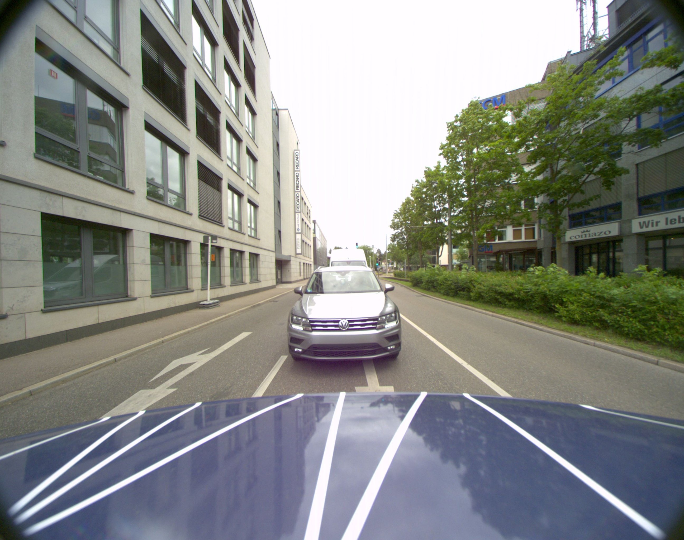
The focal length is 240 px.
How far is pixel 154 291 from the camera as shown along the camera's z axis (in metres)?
8.06

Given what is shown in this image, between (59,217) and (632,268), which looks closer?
(59,217)

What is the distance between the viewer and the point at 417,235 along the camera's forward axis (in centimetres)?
3364

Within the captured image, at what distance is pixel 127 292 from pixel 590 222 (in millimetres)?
23404

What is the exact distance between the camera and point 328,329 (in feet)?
11.0

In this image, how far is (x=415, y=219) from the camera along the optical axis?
34003 millimetres

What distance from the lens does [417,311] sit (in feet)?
31.6

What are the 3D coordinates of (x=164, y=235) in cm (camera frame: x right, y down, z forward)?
(-614, -128, 826)

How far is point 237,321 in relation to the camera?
336 inches

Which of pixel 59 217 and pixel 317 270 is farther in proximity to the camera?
pixel 317 270

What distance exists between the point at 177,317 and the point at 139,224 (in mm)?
3449

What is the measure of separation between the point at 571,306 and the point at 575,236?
14.0 m

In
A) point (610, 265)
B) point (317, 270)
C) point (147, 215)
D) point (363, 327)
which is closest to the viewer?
point (363, 327)

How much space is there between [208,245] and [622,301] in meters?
12.7

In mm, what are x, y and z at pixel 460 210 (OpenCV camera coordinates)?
(10313, -5468, 21142)

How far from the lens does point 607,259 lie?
16344 millimetres

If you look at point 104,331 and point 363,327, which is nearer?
point 363,327

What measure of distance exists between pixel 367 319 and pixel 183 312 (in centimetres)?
855

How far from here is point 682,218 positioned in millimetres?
10704

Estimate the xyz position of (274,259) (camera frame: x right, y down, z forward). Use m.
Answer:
(-6.08, -1.17, 21.08)

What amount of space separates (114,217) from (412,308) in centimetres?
1040

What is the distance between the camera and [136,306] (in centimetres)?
706

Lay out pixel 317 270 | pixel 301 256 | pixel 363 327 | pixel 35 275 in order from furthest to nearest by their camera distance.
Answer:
pixel 317 270
pixel 301 256
pixel 35 275
pixel 363 327
